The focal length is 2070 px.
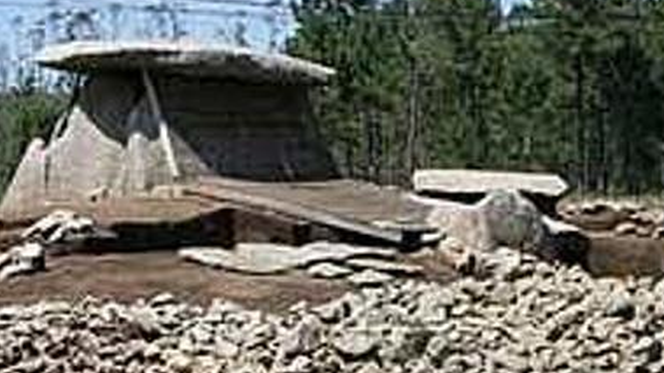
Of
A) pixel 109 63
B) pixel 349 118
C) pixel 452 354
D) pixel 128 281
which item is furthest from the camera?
pixel 349 118

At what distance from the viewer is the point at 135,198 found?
909 inches

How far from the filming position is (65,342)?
16146mm

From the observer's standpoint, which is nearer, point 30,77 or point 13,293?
point 13,293

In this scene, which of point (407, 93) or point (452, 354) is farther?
point (407, 93)

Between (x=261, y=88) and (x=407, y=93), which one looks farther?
(x=407, y=93)

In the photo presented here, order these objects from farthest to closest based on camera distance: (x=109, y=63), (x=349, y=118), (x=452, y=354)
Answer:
(x=349, y=118) > (x=109, y=63) > (x=452, y=354)

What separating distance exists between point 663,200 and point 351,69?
33.0 feet

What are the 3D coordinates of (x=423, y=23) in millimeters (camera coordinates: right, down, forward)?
(2380, -4272, 54939)

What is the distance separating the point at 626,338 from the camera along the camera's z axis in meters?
16.7

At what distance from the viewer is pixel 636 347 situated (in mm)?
16524

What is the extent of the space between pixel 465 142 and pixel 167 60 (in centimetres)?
3018

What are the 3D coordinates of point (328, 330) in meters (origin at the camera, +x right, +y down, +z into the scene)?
(-0.03, 1.13, 16.28)

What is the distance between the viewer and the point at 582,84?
173 feet

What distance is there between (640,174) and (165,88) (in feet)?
102

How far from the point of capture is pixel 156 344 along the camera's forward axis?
53.5 ft

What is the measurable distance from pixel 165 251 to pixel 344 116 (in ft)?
101

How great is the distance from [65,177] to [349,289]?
730 cm

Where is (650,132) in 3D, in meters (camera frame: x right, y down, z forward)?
(8.09, -1.37, 53.44)

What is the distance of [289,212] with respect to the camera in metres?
21.9

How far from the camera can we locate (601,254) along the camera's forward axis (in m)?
24.0

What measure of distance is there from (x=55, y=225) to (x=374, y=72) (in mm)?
31100

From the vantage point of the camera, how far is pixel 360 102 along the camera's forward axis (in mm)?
50732
